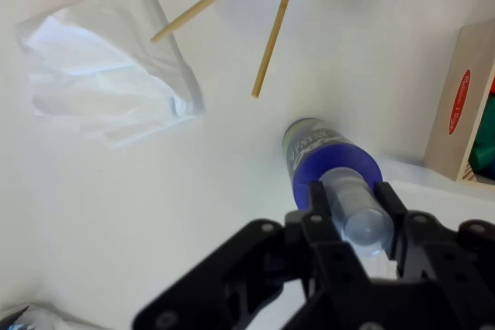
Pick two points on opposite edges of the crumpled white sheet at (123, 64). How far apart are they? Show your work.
Physical span ≈ 13.6 cm
Edges: (32, 96), (177, 46)
Apparent span = √((177 - 32)² + (96 - 46)²) = 153 px
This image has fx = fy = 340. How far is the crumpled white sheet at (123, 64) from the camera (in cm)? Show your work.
Distance = focal length · physical span / apparent span = 340 · 13.6 / 153 = 30.2 cm
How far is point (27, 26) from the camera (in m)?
0.278
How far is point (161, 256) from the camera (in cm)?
36.0
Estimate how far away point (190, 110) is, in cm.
31.4
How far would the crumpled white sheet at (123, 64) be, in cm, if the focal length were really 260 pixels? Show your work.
Distance = focal length · physical span / apparent span = 260 · 13.6 / 153 = 23.1 cm
